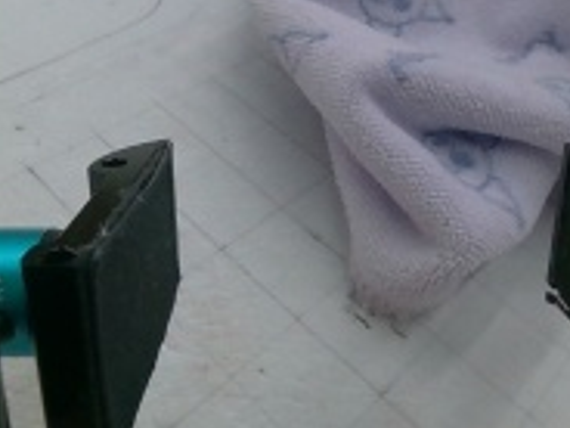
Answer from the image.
Query: Depth ordering question: the spot at (243, 305) in front of the spot at (521, 57) relative to the camera? (yes/no)
Result: Yes.
Query: what is distance of the spot at (562, 348) to the camera
Result: 0.148 m.
Query: What is the direct line distance between the spot at (199, 305) and the spot at (534, 91)?
Result: 0.092 m.
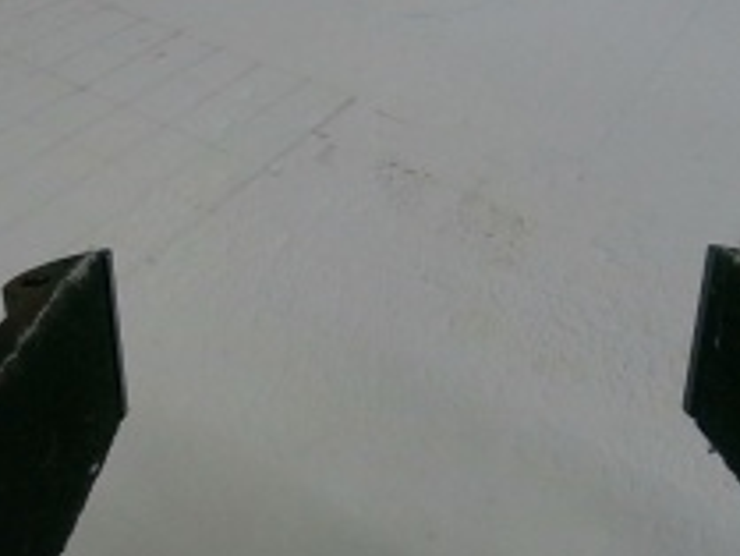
Query: Depth ordering question: the spot at (285, 30) in front of the spot at (497, 309) relative to the camera? (yes/no)
Result: No.
Query: what is distance of the spot at (635, 536) to the camera
Result: 0.146 m.
Query: What is the direct line distance between the spot at (313, 246) and the spot at (40, 246)?
Result: 0.070 m.
